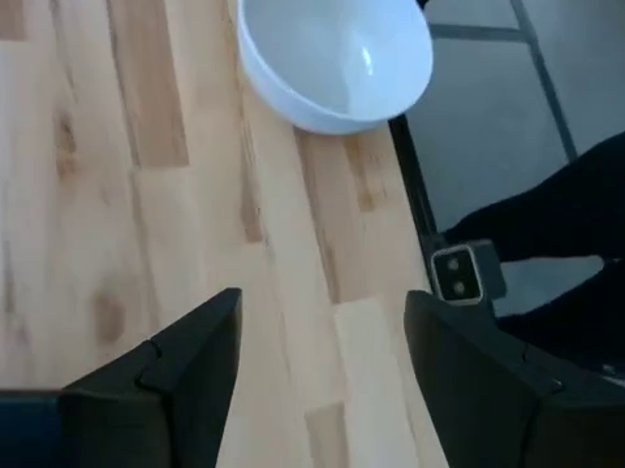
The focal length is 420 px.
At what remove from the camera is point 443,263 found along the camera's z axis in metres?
0.345

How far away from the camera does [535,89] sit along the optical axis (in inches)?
70.52

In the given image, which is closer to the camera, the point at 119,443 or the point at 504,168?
the point at 119,443

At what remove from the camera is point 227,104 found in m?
0.330

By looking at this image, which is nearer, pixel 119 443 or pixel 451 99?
pixel 119 443

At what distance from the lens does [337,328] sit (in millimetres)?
317

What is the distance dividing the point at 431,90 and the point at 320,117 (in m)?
1.420

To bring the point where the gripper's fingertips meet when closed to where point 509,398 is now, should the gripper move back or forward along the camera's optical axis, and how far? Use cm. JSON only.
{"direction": "back", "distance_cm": 4.6}

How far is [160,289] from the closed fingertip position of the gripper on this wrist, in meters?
0.198

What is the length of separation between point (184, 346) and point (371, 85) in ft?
1.041

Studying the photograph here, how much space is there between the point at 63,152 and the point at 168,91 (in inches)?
3.48

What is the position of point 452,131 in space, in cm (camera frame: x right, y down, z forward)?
(50.4, -37.0, 155.1)

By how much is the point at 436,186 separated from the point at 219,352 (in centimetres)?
145.4

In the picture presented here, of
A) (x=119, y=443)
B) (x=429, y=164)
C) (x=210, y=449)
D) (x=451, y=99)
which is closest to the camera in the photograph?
(x=119, y=443)

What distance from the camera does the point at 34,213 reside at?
0.259 m

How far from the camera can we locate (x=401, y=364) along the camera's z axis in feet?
1.080

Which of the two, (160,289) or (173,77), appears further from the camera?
(173,77)

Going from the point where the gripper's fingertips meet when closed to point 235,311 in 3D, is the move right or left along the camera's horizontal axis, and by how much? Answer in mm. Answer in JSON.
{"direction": "left", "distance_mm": 22}

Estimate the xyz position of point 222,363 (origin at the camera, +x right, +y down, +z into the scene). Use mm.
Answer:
(-19, 26, 85)

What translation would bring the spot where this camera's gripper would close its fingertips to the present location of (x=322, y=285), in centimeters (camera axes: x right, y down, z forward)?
(0.2, 1.9, 21.1)

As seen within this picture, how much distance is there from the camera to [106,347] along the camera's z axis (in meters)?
0.255

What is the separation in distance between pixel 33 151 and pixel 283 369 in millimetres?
223

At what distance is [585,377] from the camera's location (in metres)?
0.064

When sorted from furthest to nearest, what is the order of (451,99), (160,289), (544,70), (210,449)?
1. (544,70)
2. (451,99)
3. (160,289)
4. (210,449)

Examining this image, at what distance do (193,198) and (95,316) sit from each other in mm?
102

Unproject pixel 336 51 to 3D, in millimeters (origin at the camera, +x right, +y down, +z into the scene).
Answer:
(19, -152, 352)

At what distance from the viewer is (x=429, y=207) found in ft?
1.247
